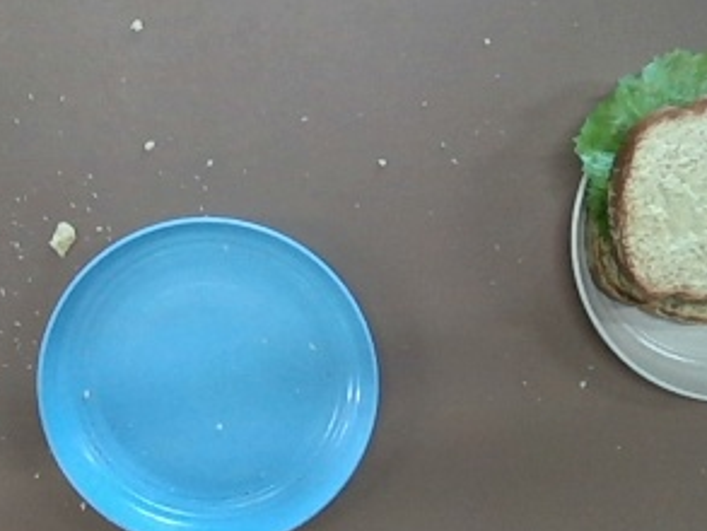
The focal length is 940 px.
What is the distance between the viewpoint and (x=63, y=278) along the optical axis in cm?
54.4

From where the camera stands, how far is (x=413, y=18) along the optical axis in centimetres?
55.2

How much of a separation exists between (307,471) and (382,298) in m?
0.113

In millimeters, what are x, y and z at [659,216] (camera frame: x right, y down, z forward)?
(162, -26, 521)

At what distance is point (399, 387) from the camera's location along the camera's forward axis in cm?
57.4

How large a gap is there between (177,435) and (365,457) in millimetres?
116

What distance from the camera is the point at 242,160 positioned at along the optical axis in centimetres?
54.9

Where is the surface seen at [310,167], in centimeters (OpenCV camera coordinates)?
(-2.7, -5.7, 55.4)

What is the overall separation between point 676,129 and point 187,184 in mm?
270

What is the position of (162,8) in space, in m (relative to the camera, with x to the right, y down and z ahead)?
(-0.111, -0.149, 0.534)

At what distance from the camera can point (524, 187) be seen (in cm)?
57.2

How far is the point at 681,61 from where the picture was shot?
1.776 feet

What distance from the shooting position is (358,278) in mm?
564

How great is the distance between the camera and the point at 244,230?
533mm

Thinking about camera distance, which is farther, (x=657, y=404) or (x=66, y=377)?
(x=657, y=404)

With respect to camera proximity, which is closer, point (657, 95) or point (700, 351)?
point (657, 95)

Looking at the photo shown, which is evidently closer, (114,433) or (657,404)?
(114,433)

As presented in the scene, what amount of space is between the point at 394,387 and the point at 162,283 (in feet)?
0.503

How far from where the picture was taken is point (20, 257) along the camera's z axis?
1.771ft

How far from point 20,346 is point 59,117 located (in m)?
0.140

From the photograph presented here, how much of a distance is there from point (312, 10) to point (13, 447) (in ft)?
1.042
